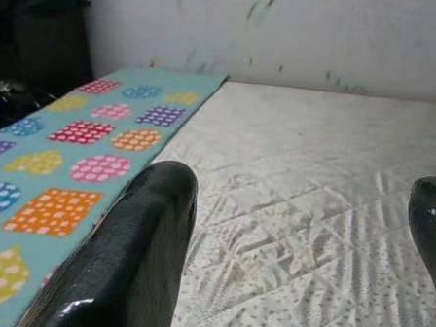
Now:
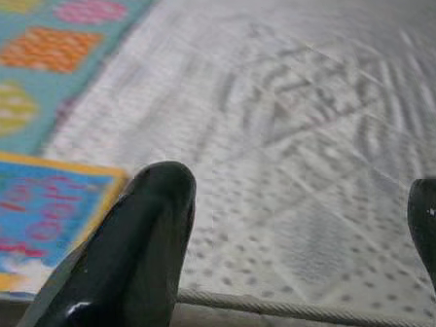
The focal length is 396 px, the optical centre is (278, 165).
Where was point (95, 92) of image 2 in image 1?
hidden
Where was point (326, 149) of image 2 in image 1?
[270, 319]
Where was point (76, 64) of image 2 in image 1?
[73, 227]
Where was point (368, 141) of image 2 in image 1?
[312, 309]
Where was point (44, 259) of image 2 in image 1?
out of view
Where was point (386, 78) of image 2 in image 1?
[349, 232]
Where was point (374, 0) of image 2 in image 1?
[359, 139]
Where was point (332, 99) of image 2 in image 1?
[290, 259]
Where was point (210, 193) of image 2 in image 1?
out of view
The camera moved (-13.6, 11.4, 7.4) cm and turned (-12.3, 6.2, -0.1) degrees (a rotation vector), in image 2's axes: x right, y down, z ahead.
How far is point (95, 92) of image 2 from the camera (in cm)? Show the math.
In image 1: hidden, so can't triangulate
Depth ≈ 54.4 cm
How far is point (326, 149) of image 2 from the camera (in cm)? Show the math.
In image 1: (270, 319)
Lens distortion: small
Corrected for the turn = (270, 319) rotated by (12.3, -6.2, 0.1) degrees = (228, 228)
Parallax in x = 228 - 326 = -98 px
Pixels from centre = 228 - 278 = -50 px
Depth = (focal length · move right - pixels from centre · move ahead) / parallax = (396 · (-13.6) - (-50) · 7.4) / (-98) = (-5385.6 - (-370)) / (-98) = -5015.6 / (-98) = 51.2 cm
